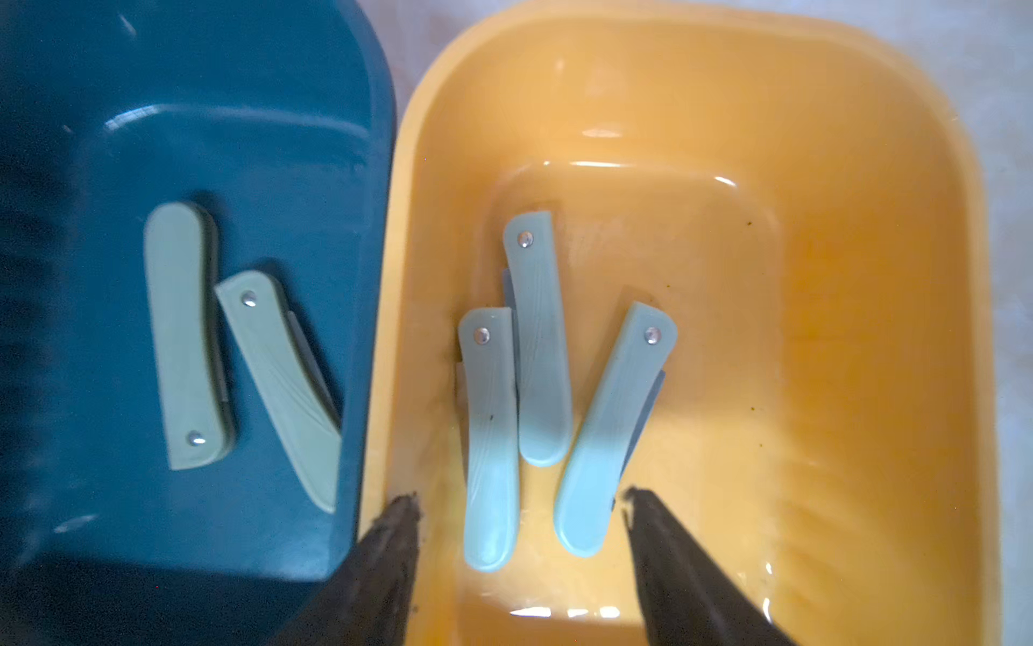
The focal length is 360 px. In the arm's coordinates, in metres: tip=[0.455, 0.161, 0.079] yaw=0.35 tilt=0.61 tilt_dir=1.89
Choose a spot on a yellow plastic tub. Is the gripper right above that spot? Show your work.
Yellow plastic tub: at (839, 280)
Going straight down, the gripper lands at: (516, 473)
Error right in the picture ≈ 0.121 m
Error up in the picture ≈ 0.071 m
Picture right, in the arm's axes = (cos(yaw), sin(yaw)) = (cos(0.35), sin(0.35)) = (0.939, 0.343)
Picture up, in the arm's axes = (-sin(yaw), cos(yaw)) = (-0.343, 0.939)
Move = error right × picture right + error up × picture up = 0.121 × (0.939, 0.343) + 0.071 × (-0.343, 0.939) = (0.089, 0.108) m
New position = tip + move = (0.455, 0.161) + (0.089, 0.108) = (0.544, 0.269) m
Length of the move = √(0.089² + 0.108²) = 0.140 m
Lined up (within 0.02 m)? 0.140 ≥ 0.02, so no
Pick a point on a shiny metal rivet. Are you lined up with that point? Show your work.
Shiny metal rivet: at (524, 239)
Going straight down, the gripper lands at: (516, 473)
Error right in the picture ≈ 0.002 m
Error up in the picture ≈ 0.089 m
Picture right, in the arm's axes = (cos(yaw), sin(yaw)) = (cos(0.35), sin(0.35)) = (0.939, 0.343)
Picture up, in the arm's axes = (-sin(yaw), cos(yaw)) = (-0.343, 0.939)
Move = error right × picture right + error up × picture up = 0.002 × (0.939, 0.343) + 0.089 × (-0.343, 0.939) = (-0.029, 0.084) m
New position = tip + move = (0.455, 0.161) + (-0.029, 0.084) = (0.426, 0.245) m
Length of the move = √((-0.029)² + 0.084²) = 0.089 m
Lined up (within 0.02 m)? 0.089 ≥ 0.02, so no
